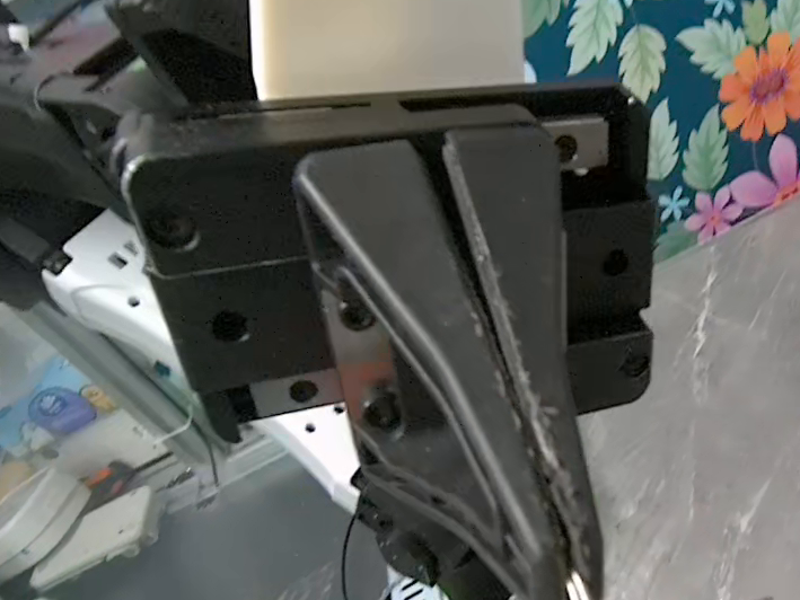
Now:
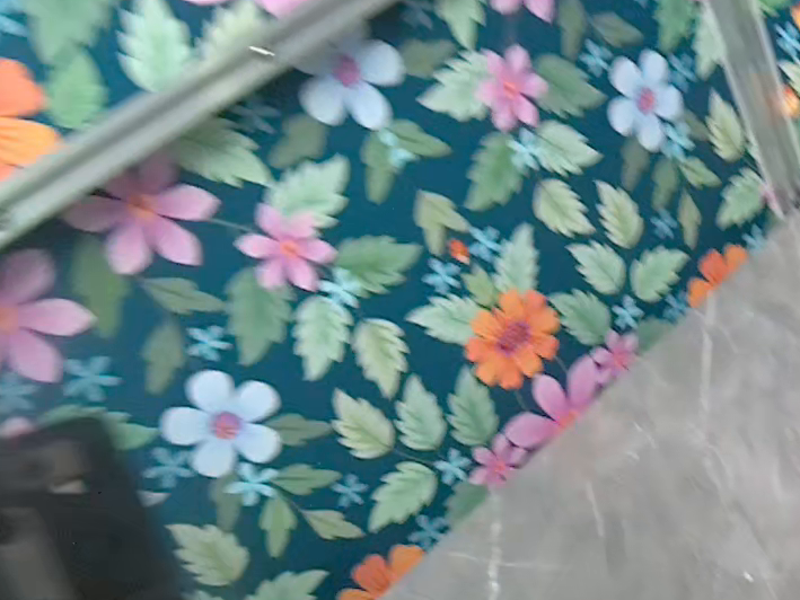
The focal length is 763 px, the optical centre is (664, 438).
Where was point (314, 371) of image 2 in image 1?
[576, 66]
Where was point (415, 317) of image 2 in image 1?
[683, 35]
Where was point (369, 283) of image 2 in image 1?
out of view
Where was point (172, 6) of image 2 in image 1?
out of view
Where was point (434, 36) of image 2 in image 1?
out of view
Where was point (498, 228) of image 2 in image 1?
out of view
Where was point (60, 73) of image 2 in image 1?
out of view
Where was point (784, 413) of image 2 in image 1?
out of view
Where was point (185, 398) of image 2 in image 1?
hidden
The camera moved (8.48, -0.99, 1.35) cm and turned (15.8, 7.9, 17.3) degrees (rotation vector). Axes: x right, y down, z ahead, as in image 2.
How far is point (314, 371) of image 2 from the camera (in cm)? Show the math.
In image 1: (576, 66)
Lens distortion: small, but non-square pixels can throw off triangulation
Depth: about 69.2 cm
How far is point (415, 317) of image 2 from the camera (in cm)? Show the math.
In image 1: (683, 35)
Lens distortion: small, but non-square pixels can throw off triangulation
Depth: about 73.1 cm
